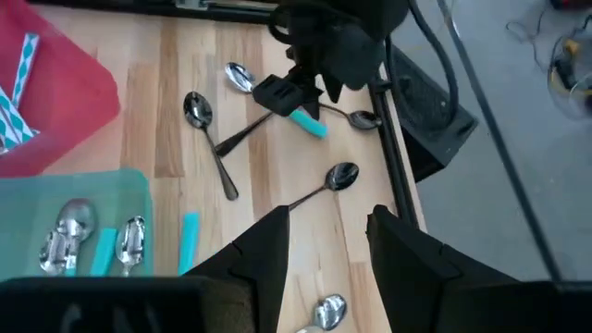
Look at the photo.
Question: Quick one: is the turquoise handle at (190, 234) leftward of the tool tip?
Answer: yes

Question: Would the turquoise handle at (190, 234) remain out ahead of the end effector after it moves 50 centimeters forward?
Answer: no

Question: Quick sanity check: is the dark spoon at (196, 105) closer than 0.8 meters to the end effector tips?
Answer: yes

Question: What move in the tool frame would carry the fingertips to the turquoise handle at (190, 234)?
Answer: left by 15.2 centimeters, down by 15.8 centimeters, forward by 23.2 centimeters

